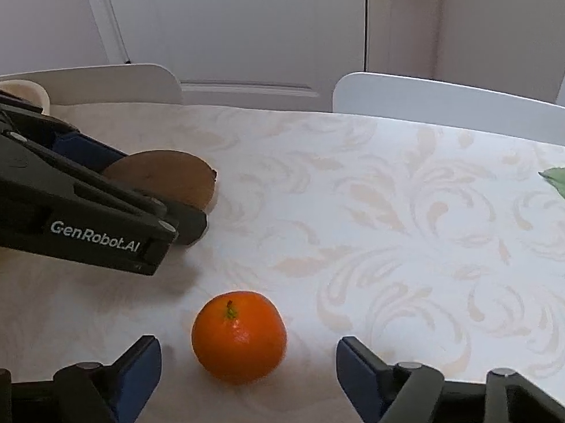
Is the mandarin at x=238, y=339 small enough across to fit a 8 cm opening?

Yes.

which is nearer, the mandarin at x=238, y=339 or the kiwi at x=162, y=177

mandarin

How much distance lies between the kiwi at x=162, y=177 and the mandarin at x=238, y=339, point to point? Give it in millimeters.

94

